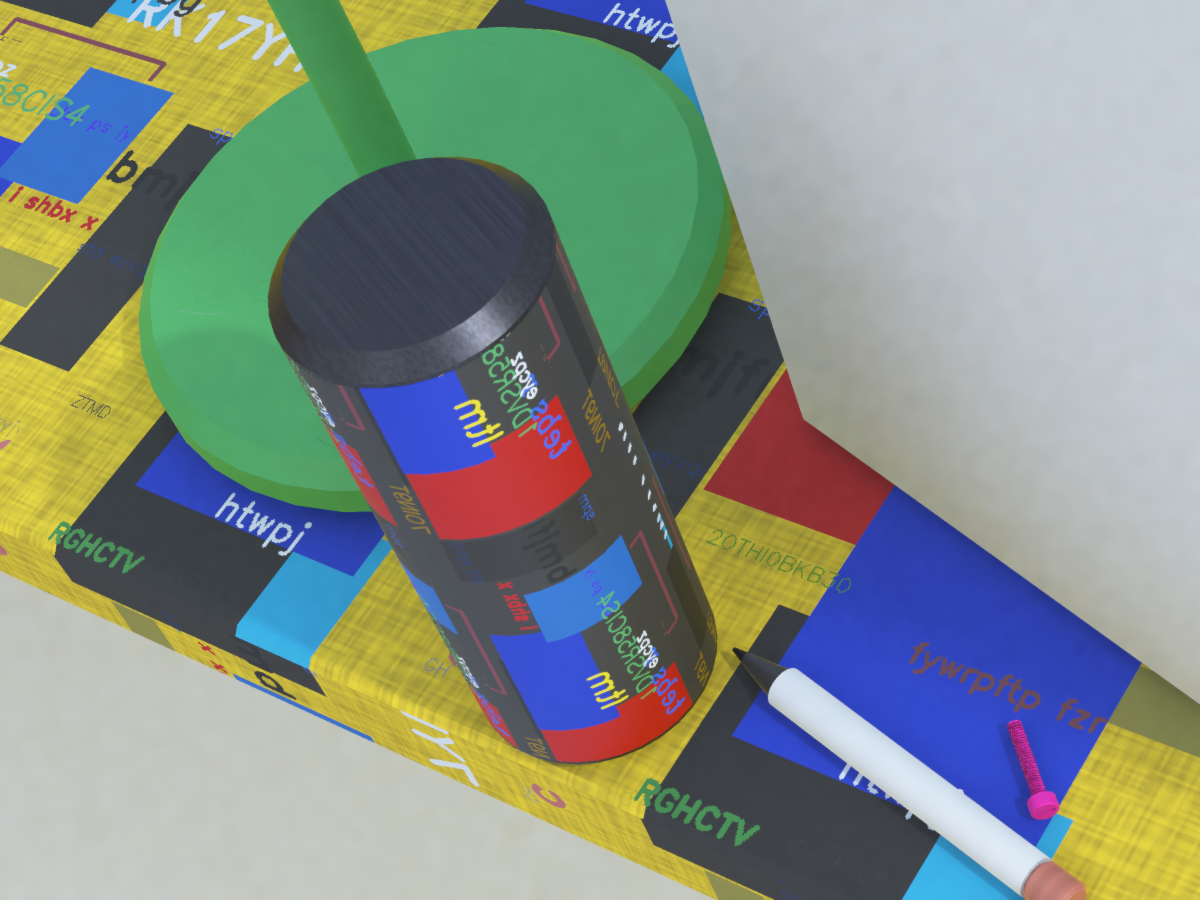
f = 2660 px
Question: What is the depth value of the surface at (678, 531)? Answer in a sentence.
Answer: Seen from the camera, the surface at (678, 531) lies at a depth of 53.6 cm.

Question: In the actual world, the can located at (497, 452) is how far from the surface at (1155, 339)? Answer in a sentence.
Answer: The straight-line distance between the can located at (497, 452) and the surface at (1155, 339) is 11.7 cm.

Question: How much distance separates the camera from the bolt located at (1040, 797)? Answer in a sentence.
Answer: From the viewpoint of this photo, the bolt located at (1040, 797) is 51.3 cm away.

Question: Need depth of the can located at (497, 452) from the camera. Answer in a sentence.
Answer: In camera coordinates, the can located at (497, 452) has a depth of 47.0 cm.

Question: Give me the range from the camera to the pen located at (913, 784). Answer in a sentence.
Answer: In camera coordinates, the pen located at (913, 784) has a depth of 51.9 cm.

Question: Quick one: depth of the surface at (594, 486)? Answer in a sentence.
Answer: The camera sees the surface at (594, 486) at a depth of 49.1 cm.

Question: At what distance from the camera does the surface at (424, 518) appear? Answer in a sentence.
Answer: Measured from the camera, the surface at (424, 518) is 48.5 cm away.

